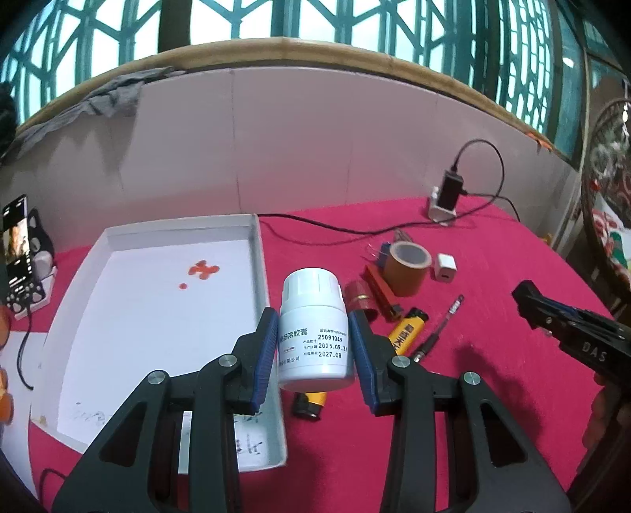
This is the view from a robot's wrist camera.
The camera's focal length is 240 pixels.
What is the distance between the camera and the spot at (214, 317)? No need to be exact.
24 centimetres.

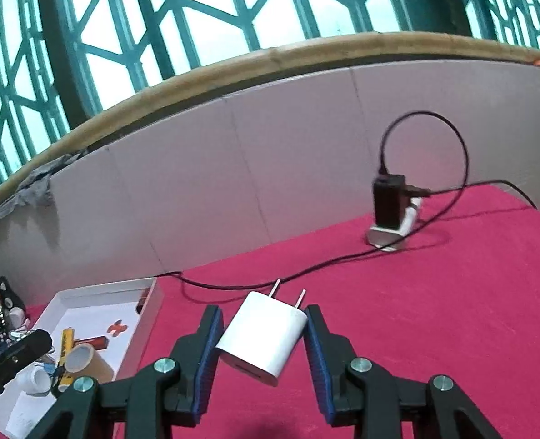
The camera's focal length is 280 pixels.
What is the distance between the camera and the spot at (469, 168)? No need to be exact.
45 centimetres.

